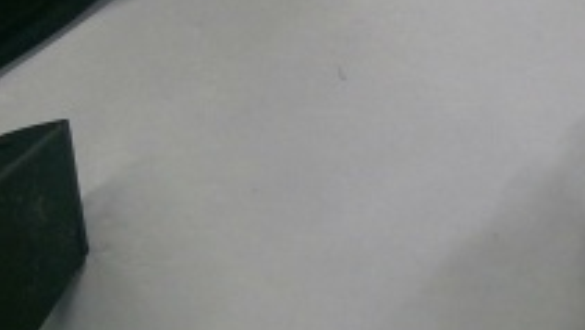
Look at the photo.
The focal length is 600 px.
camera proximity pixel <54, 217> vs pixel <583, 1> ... pixel <54, 217>
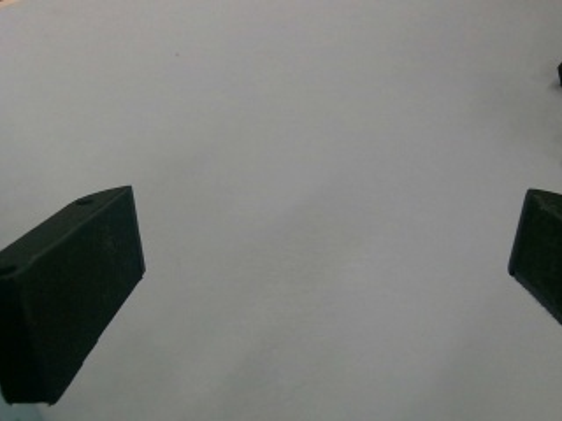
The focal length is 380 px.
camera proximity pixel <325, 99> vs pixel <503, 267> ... pixel <503, 267>
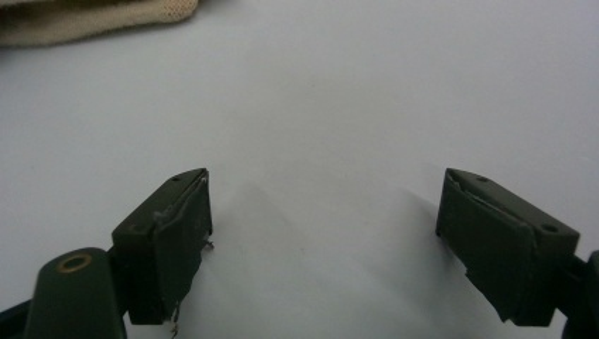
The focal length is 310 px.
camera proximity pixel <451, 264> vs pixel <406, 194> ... pixel <451, 264>
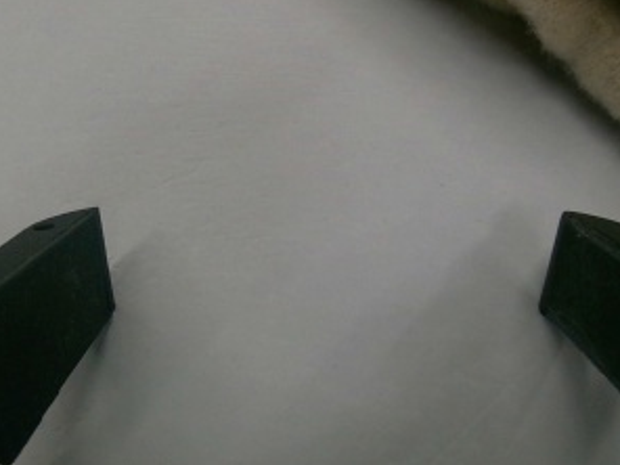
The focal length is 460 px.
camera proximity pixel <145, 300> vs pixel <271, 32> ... pixel <145, 300>
